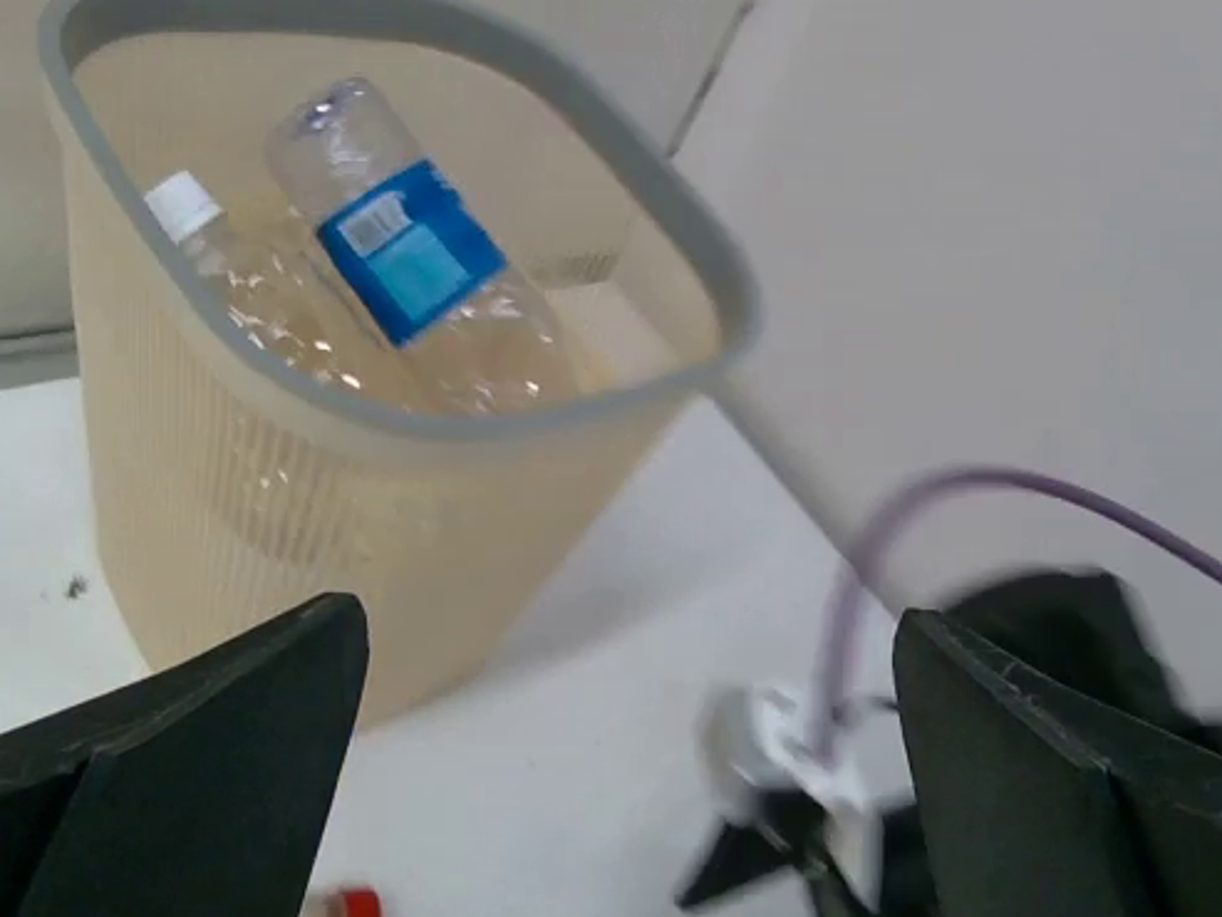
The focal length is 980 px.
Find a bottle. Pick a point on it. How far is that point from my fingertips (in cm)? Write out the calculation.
Where the fingertips would meet: pixel (624, 626), depth ~ 14.9 cm
Bottle: pixel (474, 323), depth ~ 45.4 cm
Ahead = object depth - fingertip depth = 45.4 - 14.9 = 30.5 cm
Right of the fingertips ~ -8.2 cm
Down from the fingertips ~ -10.7 cm
Distance = sqrt(ahead**2 + right**2 + down**2) = sqrt(30.5**2 + (-8.2)**2 + (-10.7)**2) = 33.3 cm
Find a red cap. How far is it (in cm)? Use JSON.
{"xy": [358, 905], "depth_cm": 45.4}
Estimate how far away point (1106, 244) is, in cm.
62.0
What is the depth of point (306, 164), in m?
0.43
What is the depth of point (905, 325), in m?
0.74
